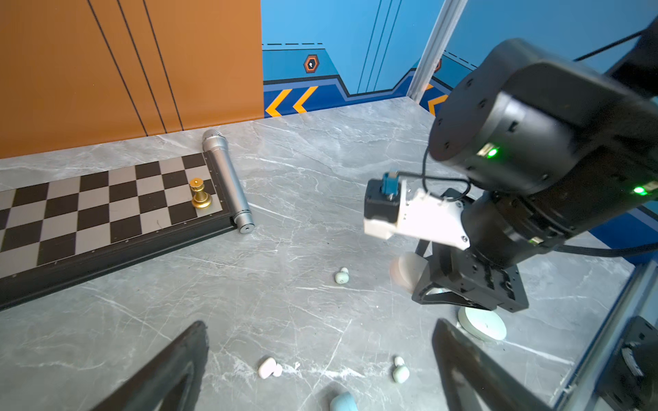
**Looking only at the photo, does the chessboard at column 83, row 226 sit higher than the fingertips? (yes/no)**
yes

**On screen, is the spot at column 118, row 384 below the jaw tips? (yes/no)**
yes

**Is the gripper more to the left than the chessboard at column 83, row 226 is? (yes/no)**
no

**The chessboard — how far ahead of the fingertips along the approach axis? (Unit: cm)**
approx. 20.8 cm

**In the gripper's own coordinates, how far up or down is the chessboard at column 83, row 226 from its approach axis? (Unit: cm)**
down 8.1 cm

